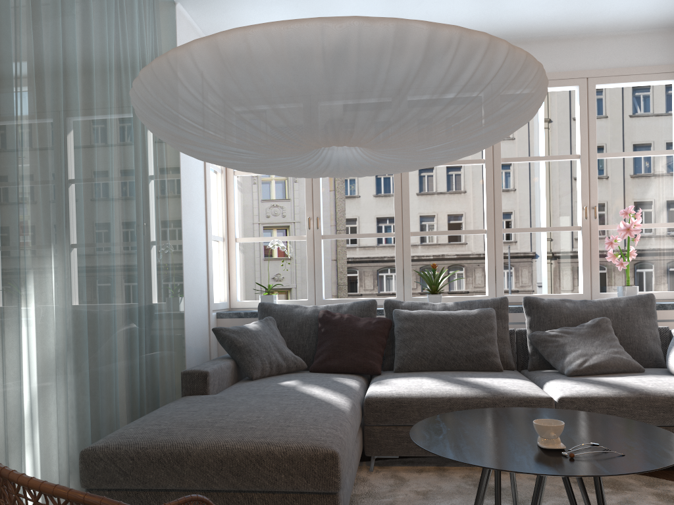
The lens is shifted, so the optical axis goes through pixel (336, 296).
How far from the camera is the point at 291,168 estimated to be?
230 cm

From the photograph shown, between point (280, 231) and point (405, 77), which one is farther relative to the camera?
point (280, 231)

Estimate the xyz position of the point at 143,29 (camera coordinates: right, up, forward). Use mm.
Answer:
(-1061, 1462, 3185)

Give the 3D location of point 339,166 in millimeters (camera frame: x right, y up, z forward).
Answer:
(9, 524, 2338)

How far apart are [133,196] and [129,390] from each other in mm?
999

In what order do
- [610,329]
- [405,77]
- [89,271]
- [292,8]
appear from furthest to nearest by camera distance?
[292,8], [610,329], [89,271], [405,77]

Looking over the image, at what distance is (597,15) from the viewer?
3978mm

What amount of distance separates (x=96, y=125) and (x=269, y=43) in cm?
152

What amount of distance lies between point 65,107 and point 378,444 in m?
2.12

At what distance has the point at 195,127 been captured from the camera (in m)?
1.86

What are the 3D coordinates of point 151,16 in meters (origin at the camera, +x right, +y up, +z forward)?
(-1.05, 1.59, 3.29)

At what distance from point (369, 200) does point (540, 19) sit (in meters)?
57.5

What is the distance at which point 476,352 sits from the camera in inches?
139

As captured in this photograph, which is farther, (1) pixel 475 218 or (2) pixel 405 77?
(1) pixel 475 218

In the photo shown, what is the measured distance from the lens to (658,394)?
2857mm

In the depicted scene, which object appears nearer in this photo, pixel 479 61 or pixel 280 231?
pixel 479 61

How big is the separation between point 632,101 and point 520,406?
177 ft

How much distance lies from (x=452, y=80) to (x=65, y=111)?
1678 millimetres

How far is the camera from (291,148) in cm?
197

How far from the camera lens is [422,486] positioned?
277 cm

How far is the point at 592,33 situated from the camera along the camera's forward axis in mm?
4264

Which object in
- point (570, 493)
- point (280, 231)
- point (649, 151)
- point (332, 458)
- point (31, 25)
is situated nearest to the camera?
point (570, 493)

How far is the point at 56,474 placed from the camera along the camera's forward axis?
7.58ft
